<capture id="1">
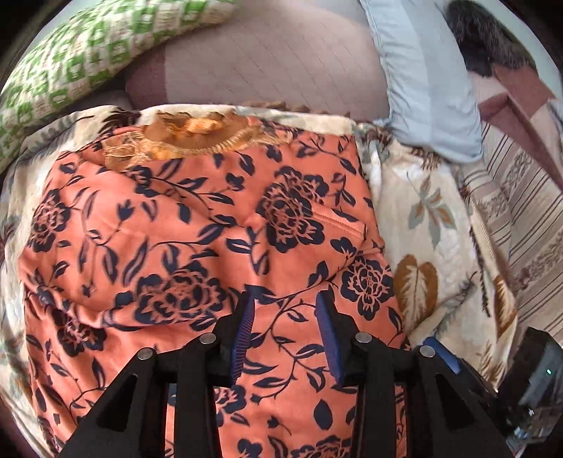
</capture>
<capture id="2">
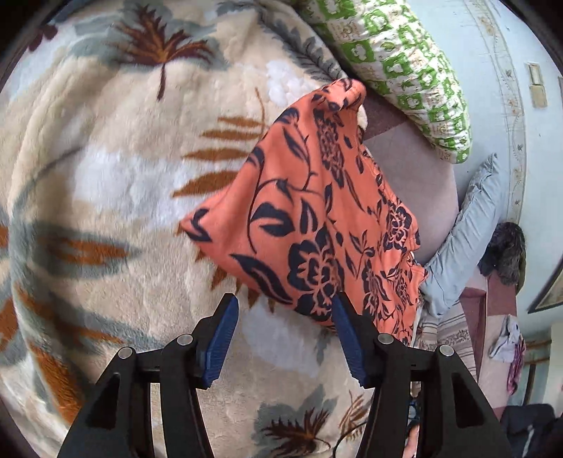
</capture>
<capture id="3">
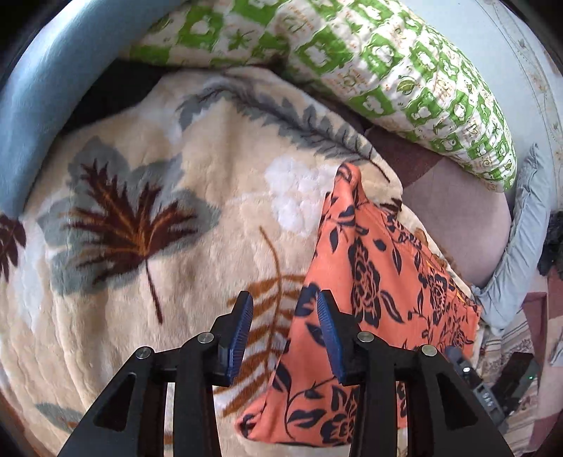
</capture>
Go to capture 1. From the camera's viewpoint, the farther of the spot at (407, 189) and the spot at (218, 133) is the spot at (407, 189).
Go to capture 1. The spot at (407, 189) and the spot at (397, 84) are 0.20 metres apart.
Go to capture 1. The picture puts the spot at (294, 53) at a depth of 0.26 metres.
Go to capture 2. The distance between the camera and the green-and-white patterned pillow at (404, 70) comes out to 0.21 metres.
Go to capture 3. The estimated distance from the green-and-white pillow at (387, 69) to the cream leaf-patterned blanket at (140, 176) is 0.23 metres.
